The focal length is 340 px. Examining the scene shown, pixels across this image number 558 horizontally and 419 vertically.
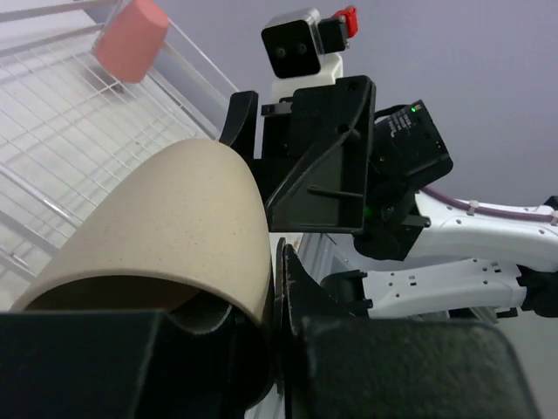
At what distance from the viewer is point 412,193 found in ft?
1.05

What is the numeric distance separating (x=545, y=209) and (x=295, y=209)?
0.36 meters

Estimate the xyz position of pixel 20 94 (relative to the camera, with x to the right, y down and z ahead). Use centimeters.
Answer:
(-34.2, -15.2, 43.5)

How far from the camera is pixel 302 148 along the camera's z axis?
0.794 ft

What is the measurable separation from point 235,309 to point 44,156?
44.3 centimetres

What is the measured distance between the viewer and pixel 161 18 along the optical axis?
486mm

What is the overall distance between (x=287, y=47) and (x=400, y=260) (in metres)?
0.24

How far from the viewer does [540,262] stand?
1.222ft

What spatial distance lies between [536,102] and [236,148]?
59.3cm

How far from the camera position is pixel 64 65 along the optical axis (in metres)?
0.51

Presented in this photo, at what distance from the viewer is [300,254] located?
0.70 metres

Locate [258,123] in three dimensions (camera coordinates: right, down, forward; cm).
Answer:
(-5.4, -18.5, 71.1)

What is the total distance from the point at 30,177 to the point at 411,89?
1.959 ft

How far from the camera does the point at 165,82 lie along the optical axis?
68.1cm

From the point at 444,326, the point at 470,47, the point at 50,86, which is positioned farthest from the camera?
the point at 470,47

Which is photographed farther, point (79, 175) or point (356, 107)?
point (79, 175)

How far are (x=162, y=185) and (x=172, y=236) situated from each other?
0.03 m

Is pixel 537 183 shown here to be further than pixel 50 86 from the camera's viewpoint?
Yes

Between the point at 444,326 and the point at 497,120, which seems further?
the point at 497,120

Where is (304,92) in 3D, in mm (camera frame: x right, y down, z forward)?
(15, -86, 244)

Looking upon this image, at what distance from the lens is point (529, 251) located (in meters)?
0.36

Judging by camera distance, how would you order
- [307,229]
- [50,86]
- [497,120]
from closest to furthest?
[307,229] → [50,86] → [497,120]

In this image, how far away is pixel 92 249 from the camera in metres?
0.09
